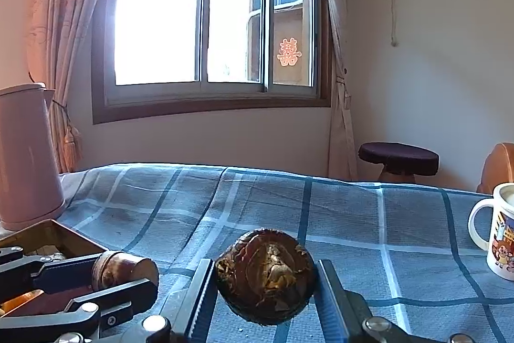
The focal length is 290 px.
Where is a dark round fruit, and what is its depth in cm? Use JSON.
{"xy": [266, 274], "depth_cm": 10.4}
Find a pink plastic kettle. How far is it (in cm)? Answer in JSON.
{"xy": [25, 184], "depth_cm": 35.5}
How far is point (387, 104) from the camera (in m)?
2.27
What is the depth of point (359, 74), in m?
2.36
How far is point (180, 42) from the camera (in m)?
1.36
